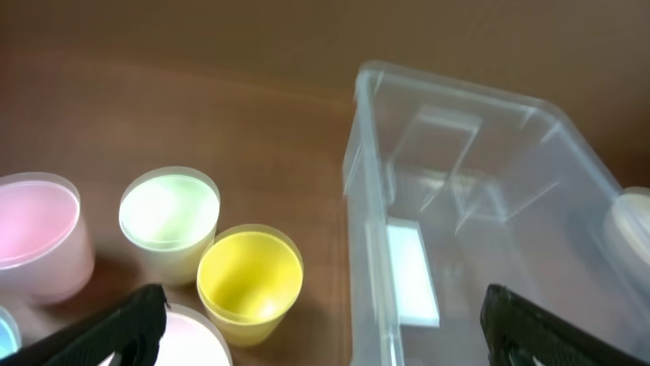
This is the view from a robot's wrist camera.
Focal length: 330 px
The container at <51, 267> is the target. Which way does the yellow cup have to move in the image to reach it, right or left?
left
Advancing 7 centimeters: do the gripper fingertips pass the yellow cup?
no
